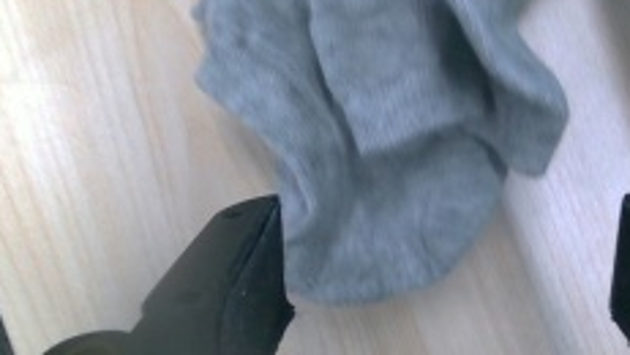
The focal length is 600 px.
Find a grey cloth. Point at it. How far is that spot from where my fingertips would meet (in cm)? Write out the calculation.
Where the fingertips would meet: at (444, 236), depth: about 11.2 cm
Grey cloth: at (372, 64), depth: about 12.6 cm
Forward = object depth - fingertip depth = 12.6 - 11.2 = 1.4 cm
Right of the fingertips: about -1.4 cm
Down from the fingertips: about -3.6 cm
Straight-line distance = sqrt(forward^2 + right^2 + down^2) = sqrt(1.4^2 + (-1.4)^2 + (-3.6)^2) = 4.1 cm
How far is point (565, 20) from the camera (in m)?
0.157
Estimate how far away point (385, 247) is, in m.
0.128
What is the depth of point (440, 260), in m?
0.131
